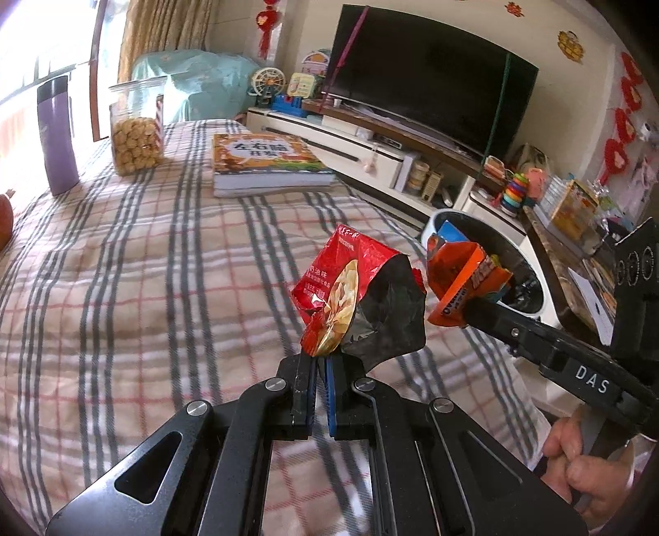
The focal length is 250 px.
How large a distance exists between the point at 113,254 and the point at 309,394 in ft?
0.738

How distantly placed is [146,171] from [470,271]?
16.42 inches

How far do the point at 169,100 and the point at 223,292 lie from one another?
179.0 centimetres

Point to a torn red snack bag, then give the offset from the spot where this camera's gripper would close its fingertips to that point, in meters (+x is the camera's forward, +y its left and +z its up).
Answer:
(350, 284), offset (-0.032, -0.013, 0.030)

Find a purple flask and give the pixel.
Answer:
(57, 136)

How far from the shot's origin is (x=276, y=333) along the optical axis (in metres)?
0.171

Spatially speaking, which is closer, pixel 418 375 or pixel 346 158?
pixel 418 375

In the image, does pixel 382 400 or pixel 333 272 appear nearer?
pixel 382 400

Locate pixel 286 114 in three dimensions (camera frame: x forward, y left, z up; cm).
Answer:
(145.9, 20.0, 104.7)

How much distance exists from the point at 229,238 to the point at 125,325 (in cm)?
12.2

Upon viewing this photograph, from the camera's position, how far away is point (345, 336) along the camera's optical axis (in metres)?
0.094

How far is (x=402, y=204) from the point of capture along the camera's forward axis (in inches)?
53.52

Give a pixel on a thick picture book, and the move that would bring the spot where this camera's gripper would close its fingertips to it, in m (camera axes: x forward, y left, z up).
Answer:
[263,161], offset (0.186, 0.071, 0.183)

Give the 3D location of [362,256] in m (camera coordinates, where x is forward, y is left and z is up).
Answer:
(0.101, -0.018, 0.006)

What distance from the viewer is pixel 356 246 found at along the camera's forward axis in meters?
0.108

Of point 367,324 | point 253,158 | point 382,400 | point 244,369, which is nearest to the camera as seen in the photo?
point 382,400

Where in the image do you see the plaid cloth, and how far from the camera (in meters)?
[144,268], 0.181 meters

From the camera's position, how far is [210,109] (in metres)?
1.318

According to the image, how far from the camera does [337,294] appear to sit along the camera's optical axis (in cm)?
10.2

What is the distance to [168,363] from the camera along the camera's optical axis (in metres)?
0.138

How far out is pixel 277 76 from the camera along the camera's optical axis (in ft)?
4.640

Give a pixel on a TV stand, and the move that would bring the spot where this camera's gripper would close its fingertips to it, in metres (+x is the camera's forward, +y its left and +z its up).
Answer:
(370, 144), offset (1.147, -0.303, 0.743)
